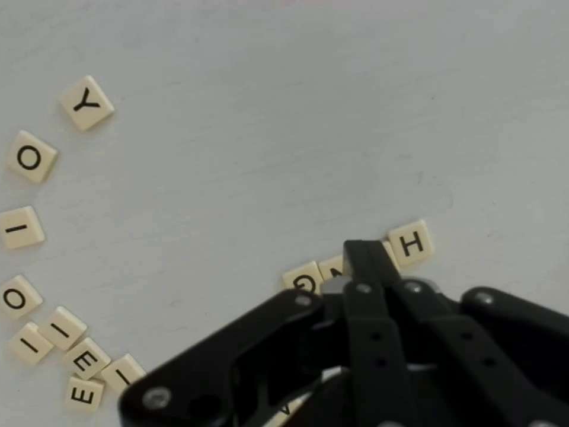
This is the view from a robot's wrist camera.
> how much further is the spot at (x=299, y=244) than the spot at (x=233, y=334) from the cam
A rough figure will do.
Roughly 12cm.
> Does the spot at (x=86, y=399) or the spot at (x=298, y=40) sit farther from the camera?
the spot at (x=86, y=399)
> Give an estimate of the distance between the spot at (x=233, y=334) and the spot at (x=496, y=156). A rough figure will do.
It comes to 16cm.
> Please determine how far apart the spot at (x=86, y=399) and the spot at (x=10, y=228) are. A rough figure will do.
10cm
